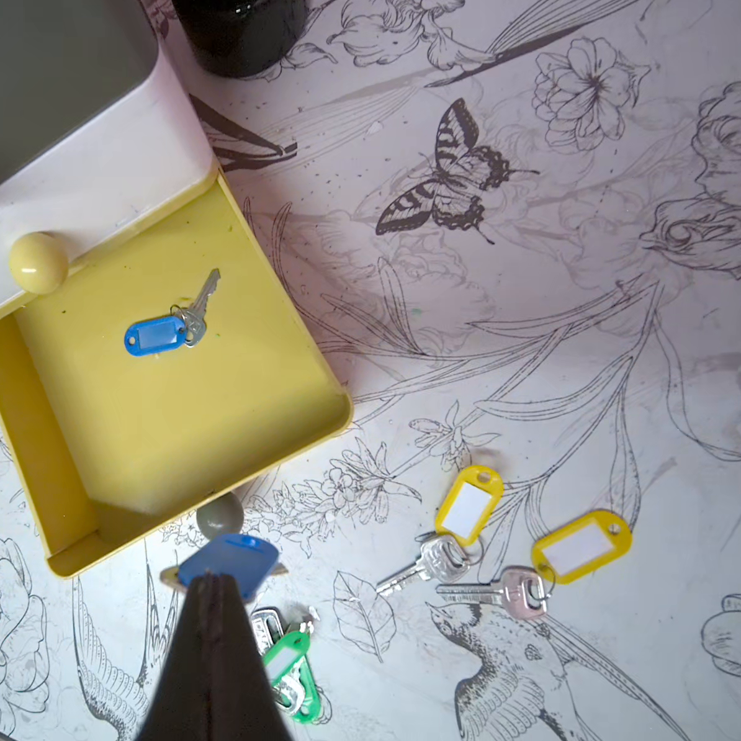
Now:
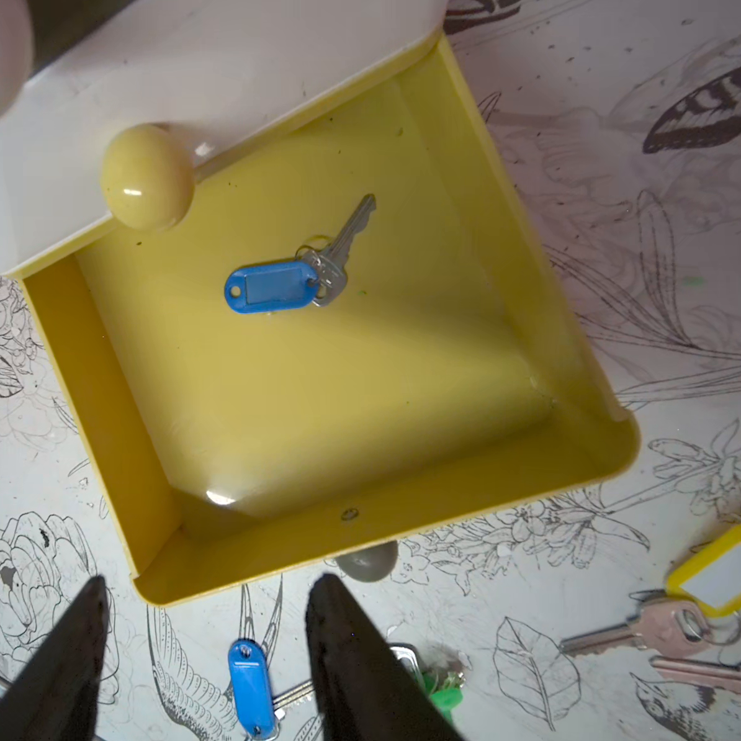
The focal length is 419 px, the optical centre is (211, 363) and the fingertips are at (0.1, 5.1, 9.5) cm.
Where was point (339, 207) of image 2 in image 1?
[197, 277]
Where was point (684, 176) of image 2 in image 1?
[400, 247]
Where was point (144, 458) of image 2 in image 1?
[67, 476]
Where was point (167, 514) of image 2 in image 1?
[85, 519]
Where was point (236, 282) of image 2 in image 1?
[131, 334]
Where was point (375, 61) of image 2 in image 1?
[178, 191]
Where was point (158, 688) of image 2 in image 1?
[82, 687]
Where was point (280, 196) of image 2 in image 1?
[158, 272]
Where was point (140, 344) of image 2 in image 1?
[65, 386]
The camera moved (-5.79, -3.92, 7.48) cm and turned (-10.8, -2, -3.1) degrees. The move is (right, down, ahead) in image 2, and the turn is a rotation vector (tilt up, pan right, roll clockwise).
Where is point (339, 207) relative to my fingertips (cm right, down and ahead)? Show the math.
In image 1: (197, 277)
Lens distortion: small
With the camera's turn undone = (197, 277) rotated by (10.8, 2, 3.1) degrees = (218, 190)
Disparity in x = 218 - 339 = -121 px
Pixels from centre = 218 - 211 = 7 px
Depth = (focal length · move right - pixels from centre · move ahead) / disparity = (419 · (-5.79) - 7 · 7.48) / (-121) = (-2426.01 - 52.36) / (-121) = -2478.37 / (-121) = 20.5 cm
Right of the camera ≈ 6.3 cm
Down from the camera ≈ -7.1 cm
Offset = (right, down, depth) - fingertips = (6.3, -7.1, 20.5) - (0.1, 5.1, 9.5) = (6.2, -12.2, 11.0) cm
Is that point where the fingertips would close? no
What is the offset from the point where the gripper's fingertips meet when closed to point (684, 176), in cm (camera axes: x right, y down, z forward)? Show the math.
In image 1: (400, 247)
Lens distortion: small
With the camera's turn undone = (400, 247) rotated by (10.8, 2, 3.1) degrees = (441, 165)
Disparity in x = 441 - 684 = -243 px
Pixels from centre = 441 - 211 = 230 px
Depth = (focal length · move right - pixels from centre · move ahead) / disparity = (419 · (-5.79) - 230 · 7.48) / (-243) = (-2426.01 - 1720.4) / (-243) = -4146.41 / (-243) = 17.1 cm
Right of the camera ≈ 19.4 cm
Down from the camera ≈ -7.1 cm
Offset = (right, down, depth) - fingertips = (19.4, -7.1, 17.1) - (0.1, 5.1, 9.5) = (19.3, -12.2, 7.6) cm
Is that point where the fingertips would close? no
